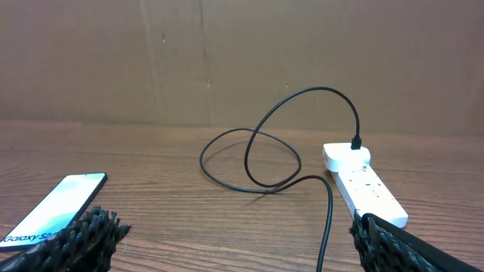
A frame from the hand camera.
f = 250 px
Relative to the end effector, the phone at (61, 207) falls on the left.
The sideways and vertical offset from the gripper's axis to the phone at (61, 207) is 0.272 meters left and 0.182 meters down.
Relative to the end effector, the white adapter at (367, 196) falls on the right.
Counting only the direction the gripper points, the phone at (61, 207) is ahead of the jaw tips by 0.216 meters.
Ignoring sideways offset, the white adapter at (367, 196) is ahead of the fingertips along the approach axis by 0.208 meters.
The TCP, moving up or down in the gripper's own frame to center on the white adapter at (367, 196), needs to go 0.151 meters down.
